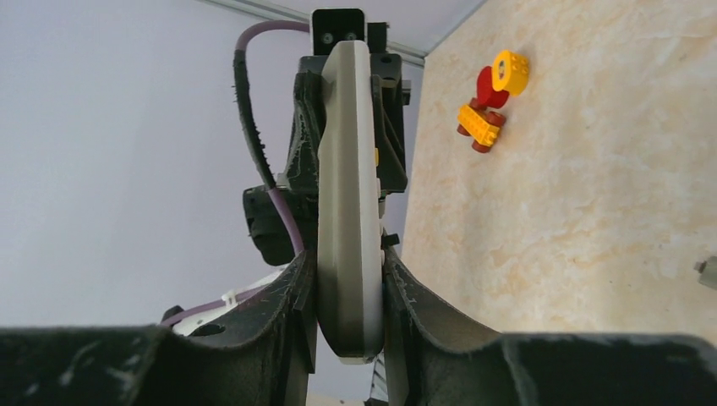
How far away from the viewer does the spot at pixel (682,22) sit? ~335 mm
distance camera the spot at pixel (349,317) ~106 mm
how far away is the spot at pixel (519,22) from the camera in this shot ~561 mm
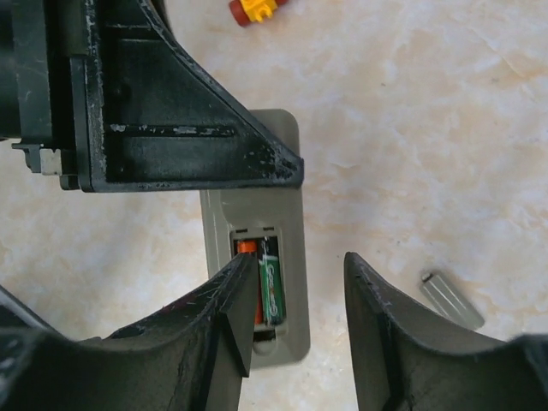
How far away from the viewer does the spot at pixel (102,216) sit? ~447 mm
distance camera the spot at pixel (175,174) ~156 mm
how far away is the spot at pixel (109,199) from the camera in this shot ~447 mm
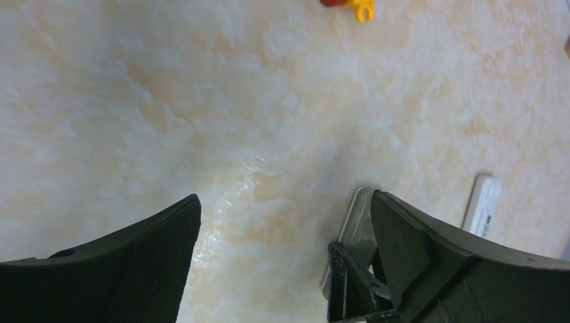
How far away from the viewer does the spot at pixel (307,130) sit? ~275 mm
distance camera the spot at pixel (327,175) ~298 mm
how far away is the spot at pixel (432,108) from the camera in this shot ~350 mm
